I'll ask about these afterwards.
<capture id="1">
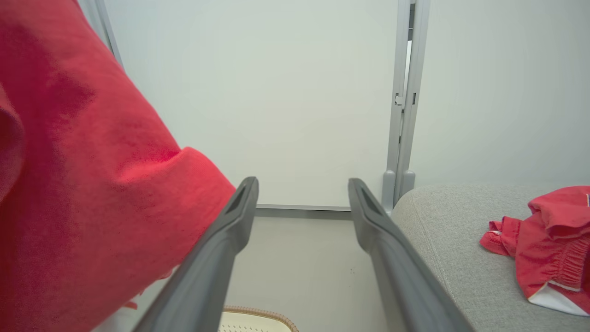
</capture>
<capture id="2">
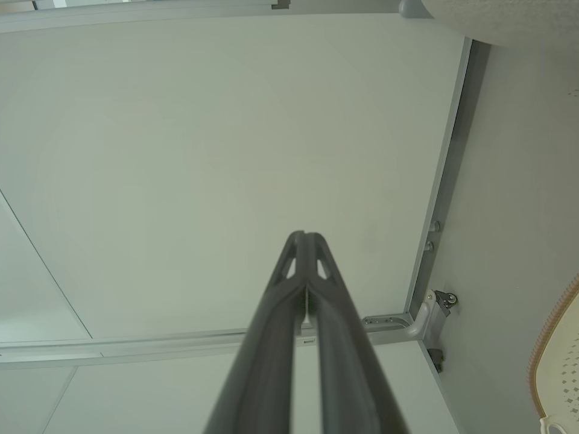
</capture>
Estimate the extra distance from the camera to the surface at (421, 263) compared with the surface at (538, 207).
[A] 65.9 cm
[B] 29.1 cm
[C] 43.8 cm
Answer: [C]
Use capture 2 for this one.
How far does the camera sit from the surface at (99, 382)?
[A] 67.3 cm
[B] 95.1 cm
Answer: [B]
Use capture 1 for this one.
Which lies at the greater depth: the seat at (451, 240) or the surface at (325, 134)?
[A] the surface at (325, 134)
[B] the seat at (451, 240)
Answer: [A]
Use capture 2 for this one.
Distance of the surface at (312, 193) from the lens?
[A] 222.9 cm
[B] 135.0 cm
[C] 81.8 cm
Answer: [C]
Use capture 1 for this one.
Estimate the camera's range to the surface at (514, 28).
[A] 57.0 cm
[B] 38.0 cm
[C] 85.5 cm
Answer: [A]
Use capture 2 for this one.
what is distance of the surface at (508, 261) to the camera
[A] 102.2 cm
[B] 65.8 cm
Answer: [B]
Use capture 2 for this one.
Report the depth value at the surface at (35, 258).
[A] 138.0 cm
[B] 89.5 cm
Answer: [B]
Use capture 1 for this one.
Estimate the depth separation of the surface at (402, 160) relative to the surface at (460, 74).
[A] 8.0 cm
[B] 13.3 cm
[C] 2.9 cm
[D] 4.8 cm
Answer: [B]
